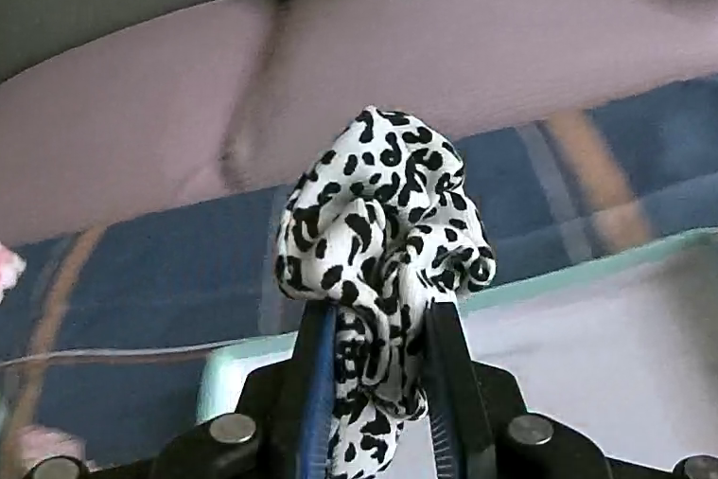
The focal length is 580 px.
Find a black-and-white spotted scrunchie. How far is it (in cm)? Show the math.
Location: (380, 234)
Opposite edges: (350, 124), (422, 414)
Size in pixels = sqrt((422 - 350)^2 + (414 - 124)^2) = 299 px
Physical size ≈ 6.6 cm
Depth = focal length * physical size / size in pixels = 580 * 6.6 / 299 = 12.8 cm
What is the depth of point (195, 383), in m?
0.332
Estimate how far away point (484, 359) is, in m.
0.291
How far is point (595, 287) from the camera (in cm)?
29.6
